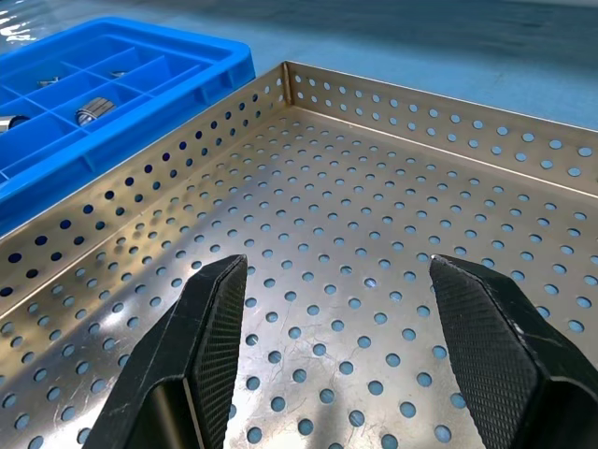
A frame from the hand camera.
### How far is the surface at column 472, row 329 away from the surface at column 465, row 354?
They're about 7mm apart.

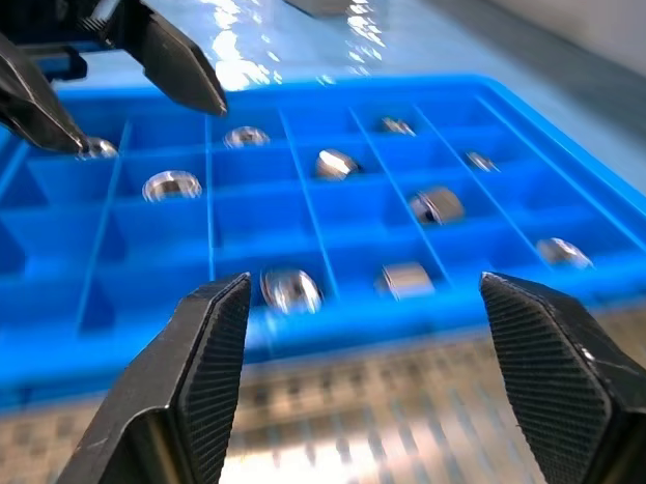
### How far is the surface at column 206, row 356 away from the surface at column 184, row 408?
They're about 11mm apart.

